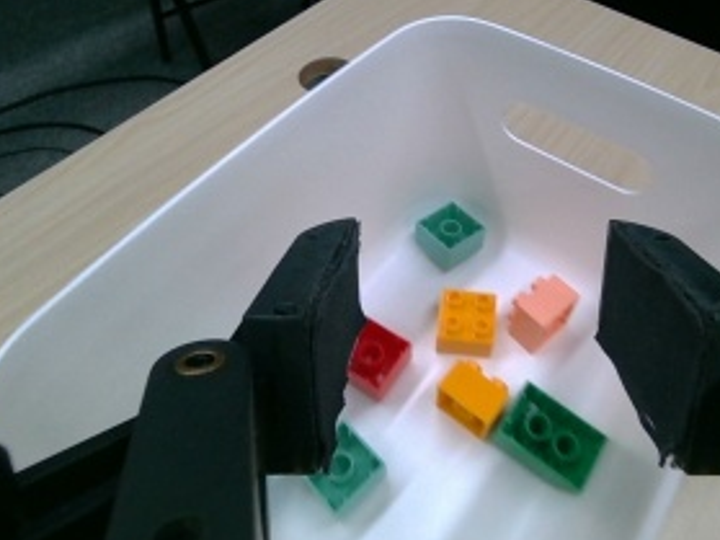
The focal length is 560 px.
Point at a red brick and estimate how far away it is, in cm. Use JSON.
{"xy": [378, 357], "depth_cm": 30.2}
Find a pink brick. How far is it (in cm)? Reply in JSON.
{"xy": [543, 311], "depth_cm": 30.5}
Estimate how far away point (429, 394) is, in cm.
30.9
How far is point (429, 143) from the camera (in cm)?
32.2
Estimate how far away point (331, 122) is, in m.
0.256
